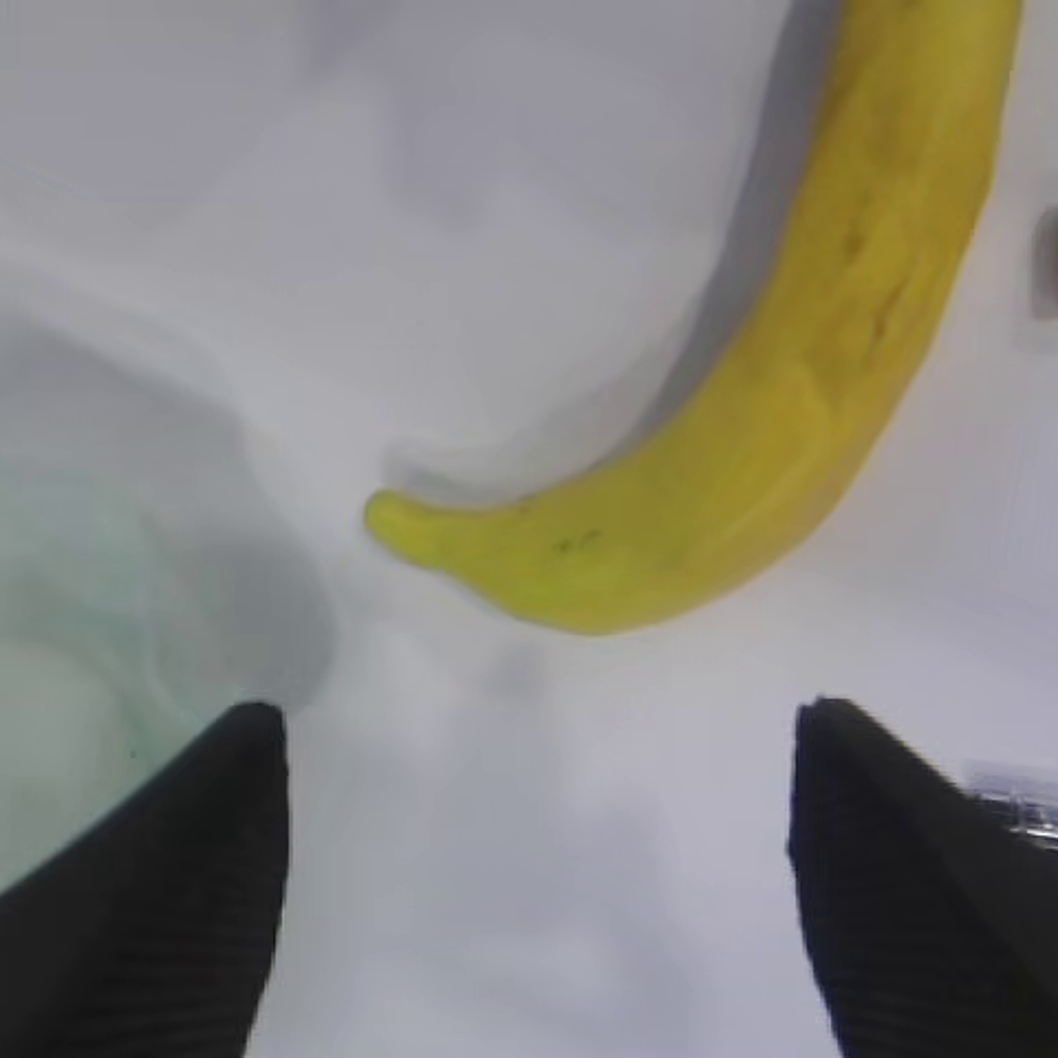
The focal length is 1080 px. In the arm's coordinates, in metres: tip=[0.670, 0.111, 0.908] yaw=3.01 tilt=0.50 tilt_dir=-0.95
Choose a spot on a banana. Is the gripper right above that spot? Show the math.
Banana: at (664, 527)
Going straight down, the gripper lands at: (736, 649)
Gap right in the image ≈ -0.009 m
Gap up in the image ≈ 0.028 m
Image right, in the arm's axes = (cos(yaw), sin(yaw)) = (cos(3.01), sin(3.01)) = (-0.991, 0.131)
Image up, in the arm's axes = (-sin(yaw), cos(yaw)) = (-0.131, -0.991)
Move = gap right × image right + gap up × image up = -0.009 × (-0.991, 0.131) + 0.028 × (-0.131, -0.991) = (0.005, -0.029) m
Target = tip + move = (0.670, 0.111) + (0.005, -0.029) = (0.675, 0.082) m
Length of the move = √(0.005² + (-0.029)²) = 0.029 m
Lined up (within 0.02 m)? 0.029 ≥ 0.02, so no
